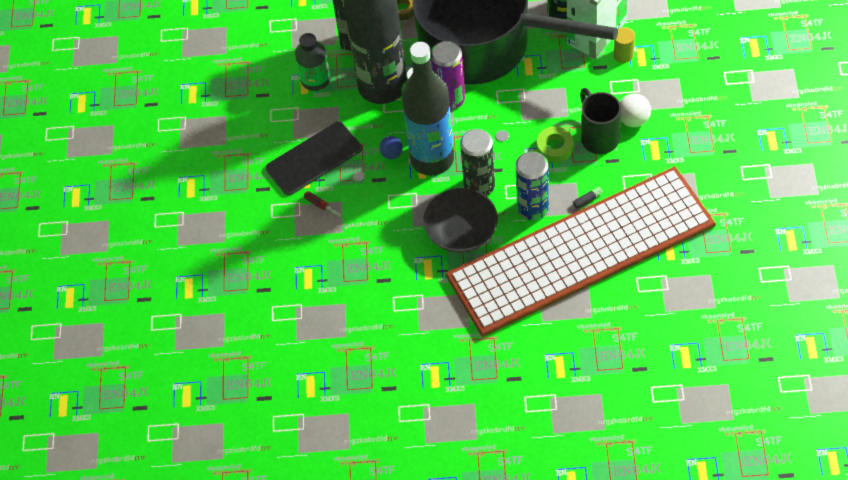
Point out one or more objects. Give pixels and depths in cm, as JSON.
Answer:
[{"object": "pot", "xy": [490, 32], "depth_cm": 313.5}, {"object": "ball", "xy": [634, 110], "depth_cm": 296.8}]

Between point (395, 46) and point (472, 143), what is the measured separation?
0.237 m

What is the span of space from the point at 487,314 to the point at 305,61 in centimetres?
56.5

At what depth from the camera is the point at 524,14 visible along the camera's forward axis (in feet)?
9.877

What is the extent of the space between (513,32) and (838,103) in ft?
1.870

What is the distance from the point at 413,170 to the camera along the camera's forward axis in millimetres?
2997

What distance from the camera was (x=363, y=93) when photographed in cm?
306.9

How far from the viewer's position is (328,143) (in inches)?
119.20

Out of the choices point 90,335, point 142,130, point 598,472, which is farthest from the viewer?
point 142,130

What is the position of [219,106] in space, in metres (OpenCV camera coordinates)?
(-0.360, -0.235, 3.095)

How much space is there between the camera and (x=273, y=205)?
297.9 centimetres

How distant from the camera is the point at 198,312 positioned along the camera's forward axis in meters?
2.879

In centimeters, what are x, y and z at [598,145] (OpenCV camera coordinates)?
(29.5, -15.9, 296.6)

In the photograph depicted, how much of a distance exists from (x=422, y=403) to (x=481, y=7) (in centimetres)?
79.3

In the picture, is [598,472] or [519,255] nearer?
[598,472]

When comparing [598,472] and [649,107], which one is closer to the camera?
[598,472]

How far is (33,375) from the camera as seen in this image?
283.9 centimetres

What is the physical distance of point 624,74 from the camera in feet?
10.078
